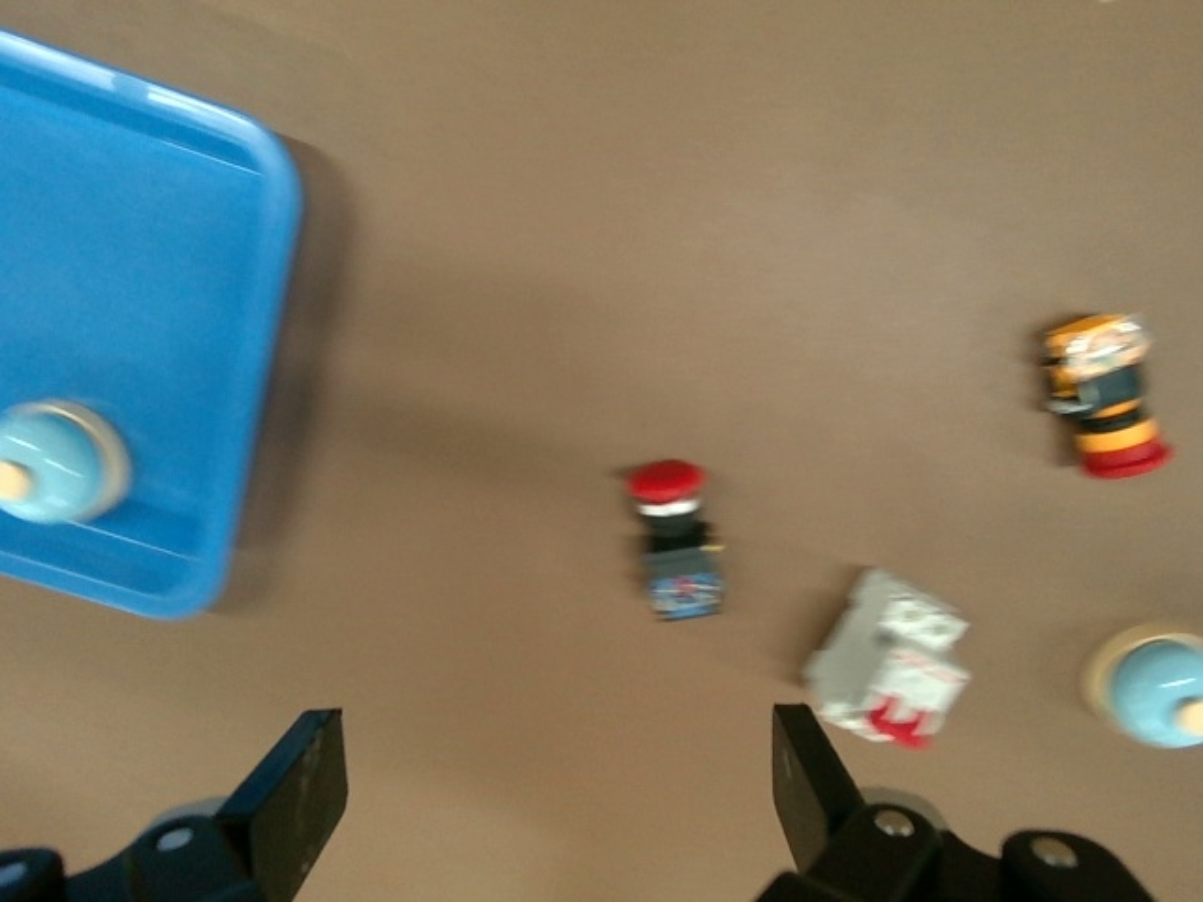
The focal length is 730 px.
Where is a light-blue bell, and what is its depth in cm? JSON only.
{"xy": [64, 461], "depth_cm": 36.4}
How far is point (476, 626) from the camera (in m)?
0.414
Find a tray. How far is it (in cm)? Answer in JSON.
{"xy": [153, 202], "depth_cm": 35.7}
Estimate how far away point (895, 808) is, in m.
0.106
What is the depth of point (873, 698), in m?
0.345
